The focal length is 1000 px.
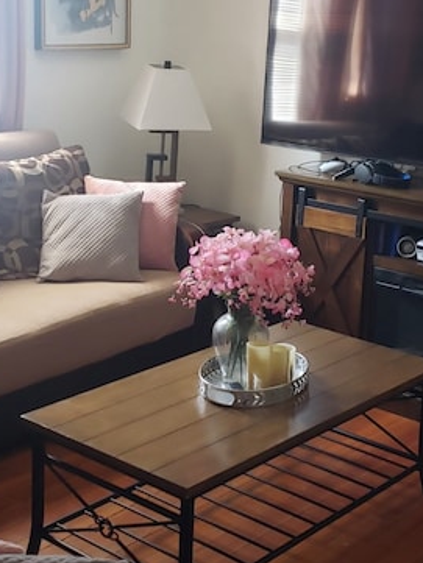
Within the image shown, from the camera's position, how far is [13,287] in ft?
11.8

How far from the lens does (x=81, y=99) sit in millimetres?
4527

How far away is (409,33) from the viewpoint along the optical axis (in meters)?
3.65

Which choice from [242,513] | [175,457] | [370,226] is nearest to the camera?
[175,457]

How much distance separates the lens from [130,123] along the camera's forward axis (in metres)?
4.29

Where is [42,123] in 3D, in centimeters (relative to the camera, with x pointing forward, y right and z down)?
(439, -74, -70)

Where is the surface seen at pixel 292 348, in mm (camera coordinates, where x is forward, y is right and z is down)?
(2837, 227, 186)

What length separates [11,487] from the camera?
316 cm

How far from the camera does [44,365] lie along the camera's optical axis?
10.8 feet

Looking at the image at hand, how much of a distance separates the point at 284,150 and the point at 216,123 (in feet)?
1.39

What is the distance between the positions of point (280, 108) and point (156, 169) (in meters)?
0.97

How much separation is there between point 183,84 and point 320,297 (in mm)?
1077

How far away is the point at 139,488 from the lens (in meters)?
3.06

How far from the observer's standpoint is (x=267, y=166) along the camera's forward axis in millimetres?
4509

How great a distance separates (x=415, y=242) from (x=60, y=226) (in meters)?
1.31

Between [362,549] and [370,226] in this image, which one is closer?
[362,549]

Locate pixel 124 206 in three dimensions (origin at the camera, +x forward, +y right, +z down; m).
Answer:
(3.72, -0.33, -0.28)

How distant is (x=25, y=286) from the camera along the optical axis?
3.61 m

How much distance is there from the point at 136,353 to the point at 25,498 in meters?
0.77

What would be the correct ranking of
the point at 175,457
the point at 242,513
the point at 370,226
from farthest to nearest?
the point at 370,226 > the point at 242,513 > the point at 175,457

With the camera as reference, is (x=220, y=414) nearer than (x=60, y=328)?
Yes

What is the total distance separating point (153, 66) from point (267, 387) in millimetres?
2032

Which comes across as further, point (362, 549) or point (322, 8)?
point (322, 8)
